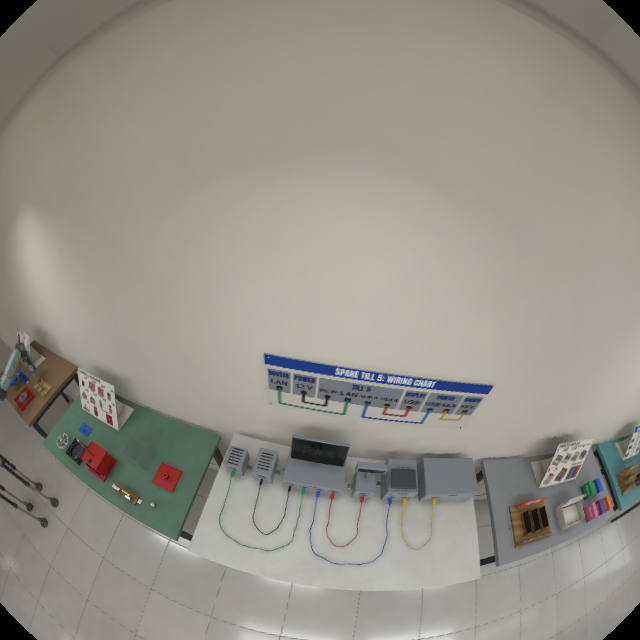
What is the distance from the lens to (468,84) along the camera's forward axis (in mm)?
359

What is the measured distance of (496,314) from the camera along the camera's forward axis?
68.2 centimetres

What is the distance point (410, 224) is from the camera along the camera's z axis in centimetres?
59.5

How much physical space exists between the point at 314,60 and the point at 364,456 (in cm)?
159.9

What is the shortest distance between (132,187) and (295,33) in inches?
26.83

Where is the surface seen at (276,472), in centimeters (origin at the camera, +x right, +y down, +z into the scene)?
(-20.7, 72.7, 106.8)

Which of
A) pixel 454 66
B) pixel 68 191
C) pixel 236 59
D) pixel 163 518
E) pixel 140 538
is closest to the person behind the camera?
pixel 454 66

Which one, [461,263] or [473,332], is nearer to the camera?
[461,263]

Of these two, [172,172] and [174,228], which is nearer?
[172,172]

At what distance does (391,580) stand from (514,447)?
100.4 centimetres

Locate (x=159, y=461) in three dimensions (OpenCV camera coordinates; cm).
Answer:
(-86.8, 76.5, 105.6)

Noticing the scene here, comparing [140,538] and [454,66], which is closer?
[454,66]

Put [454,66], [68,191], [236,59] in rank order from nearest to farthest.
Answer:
1. [454,66]
2. [236,59]
3. [68,191]

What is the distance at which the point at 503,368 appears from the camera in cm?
78.7

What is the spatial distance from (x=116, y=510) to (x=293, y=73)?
269.1 cm

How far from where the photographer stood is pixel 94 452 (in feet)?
2.868

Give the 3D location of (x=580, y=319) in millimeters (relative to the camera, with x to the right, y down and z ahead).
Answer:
(984, -2, 615)

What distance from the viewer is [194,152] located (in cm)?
55.3

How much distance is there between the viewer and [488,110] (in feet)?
1.262

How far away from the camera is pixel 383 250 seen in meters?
0.645

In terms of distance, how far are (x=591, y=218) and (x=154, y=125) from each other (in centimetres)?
137.9

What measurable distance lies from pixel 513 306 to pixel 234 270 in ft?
2.899

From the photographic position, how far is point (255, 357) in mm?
926
